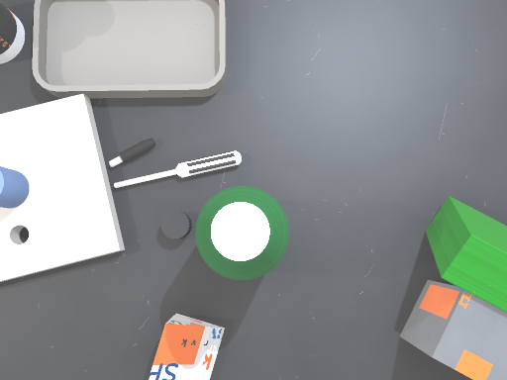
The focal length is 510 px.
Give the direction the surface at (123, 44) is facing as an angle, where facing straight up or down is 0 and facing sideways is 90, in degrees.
0

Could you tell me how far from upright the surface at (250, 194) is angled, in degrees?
26

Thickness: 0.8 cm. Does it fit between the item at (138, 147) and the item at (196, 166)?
yes

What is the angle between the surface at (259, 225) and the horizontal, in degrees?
0

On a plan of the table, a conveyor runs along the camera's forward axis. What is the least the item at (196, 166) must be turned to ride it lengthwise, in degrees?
77

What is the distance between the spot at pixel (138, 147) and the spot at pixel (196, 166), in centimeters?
5.0

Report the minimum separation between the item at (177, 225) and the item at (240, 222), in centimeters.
1.5

